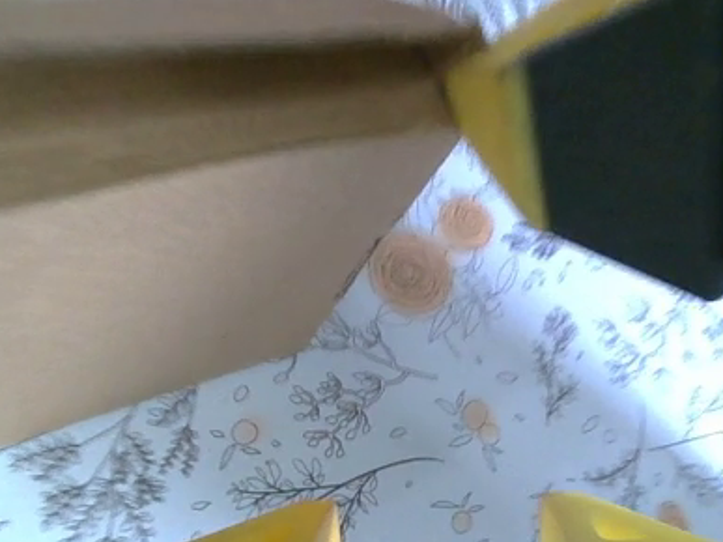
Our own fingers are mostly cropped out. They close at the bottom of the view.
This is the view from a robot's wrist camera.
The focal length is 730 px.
In the pointing direction, the distance still to close between the jaws and the box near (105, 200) is 44mm.
The lateral correction needed for the box is to the left.
